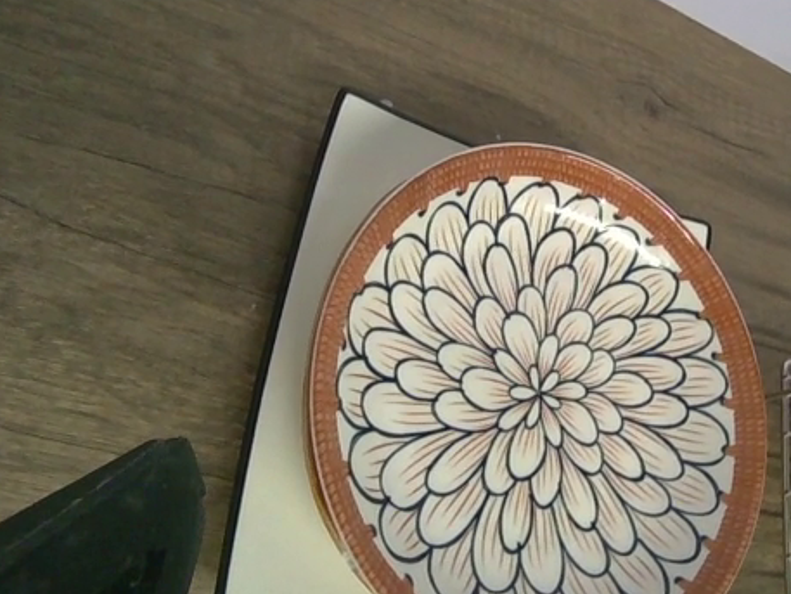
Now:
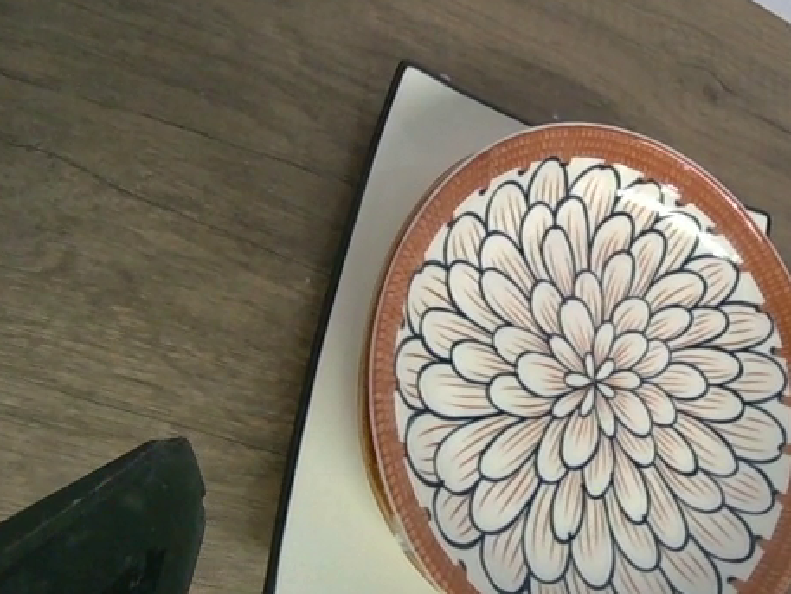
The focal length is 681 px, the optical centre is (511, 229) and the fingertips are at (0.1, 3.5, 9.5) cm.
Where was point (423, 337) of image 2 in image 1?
[366, 357]
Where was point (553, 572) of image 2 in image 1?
[502, 582]
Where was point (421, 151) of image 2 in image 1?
[359, 176]
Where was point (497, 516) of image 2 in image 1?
[445, 530]
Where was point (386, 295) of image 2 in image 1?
[326, 318]
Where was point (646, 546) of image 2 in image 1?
[595, 551]
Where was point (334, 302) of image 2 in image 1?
[279, 326]
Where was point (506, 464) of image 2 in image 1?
[453, 478]
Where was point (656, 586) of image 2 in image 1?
[605, 590]
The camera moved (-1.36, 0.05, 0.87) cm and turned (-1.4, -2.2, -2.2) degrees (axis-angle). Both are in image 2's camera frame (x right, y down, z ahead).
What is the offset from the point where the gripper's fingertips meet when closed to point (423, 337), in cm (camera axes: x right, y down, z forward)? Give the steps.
Match in image 1: (366, 357)
Lens distortion: small
Corrected for the turn = (366, 357) rotated by (1.4, 2.2, 2.2) degrees = (389, 334)
Shift in x = 389 - 423 = -34 px
Pixels from centre = 389 - 511 = -122 px
Depth = (focal length * move right - pixels from centre * move ahead) / shift = (681 * (-1.36) - (-122) * 0.87) / (-34) = (-926.16 - (-106.14)) / (-34) = -820.02 / (-34) = 24.1 cm
Right of the camera = (x - centre x) * depth / focal length = (423 - 511) * 24.1 / 681 = -3.1 cm
Down from the camera = (y - centre y) * depth / focal length = (337 - 229) * 24.1 / 681 = 3.8 cm
From the fingertips = (right, down, depth) - fingertips = (-3.1, 3.8, 24.1) - (0.1, 3.5, 9.5) = (-3.2, 0.3, 14.6) cm
Would closing now pinch that exact spot? no
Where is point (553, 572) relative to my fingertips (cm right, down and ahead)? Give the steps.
Match in image 1: (502, 582)
Lens distortion: small
Corrected for the turn = (502, 582) rotated by (1.4, 2.2, 2.2) degrees = (515, 561)
Shift in x = 515 - 553 = -38 px
Pixels from centre = 515 - 511 = 4 px
Depth = (focal length * move right - pixels from centre * move ahead) / shift = (681 * (-1.36) - 4 * 0.87) / (-38) = (-926.16 - 3.48) / (-38) = -929.64 / (-38) = 24.5 cm
Right of the camera = (x - centre x) * depth / focal length = (553 - 511) * 24.5 / 681 = 1.5 cm
Down from the camera = (y - centre y) * depth / focal length = (572 - 229) * 24.5 / 681 = 12.3 cm
From the fingertips = (right, down, depth) - fingertips = (1.5, 12.3, 24.5) - (0.1, 3.5, 9.5) = (1.4, 8.8, 15.0) cm
Would closing now pinch that exact spot? no
